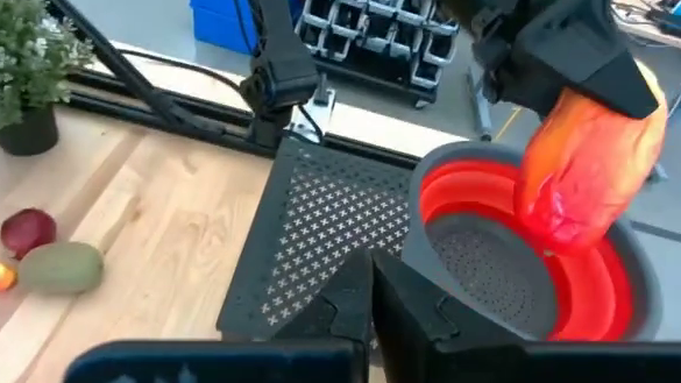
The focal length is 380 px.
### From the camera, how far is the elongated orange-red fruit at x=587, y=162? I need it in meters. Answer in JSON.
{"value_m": 0.216}

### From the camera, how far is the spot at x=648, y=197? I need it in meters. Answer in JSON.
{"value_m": 2.374}

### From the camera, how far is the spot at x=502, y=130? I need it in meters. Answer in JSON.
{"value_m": 2.414}

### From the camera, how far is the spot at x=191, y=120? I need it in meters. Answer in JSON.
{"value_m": 0.553}

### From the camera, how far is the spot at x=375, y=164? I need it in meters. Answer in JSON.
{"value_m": 0.419}

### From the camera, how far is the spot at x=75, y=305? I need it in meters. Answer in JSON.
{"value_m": 0.377}

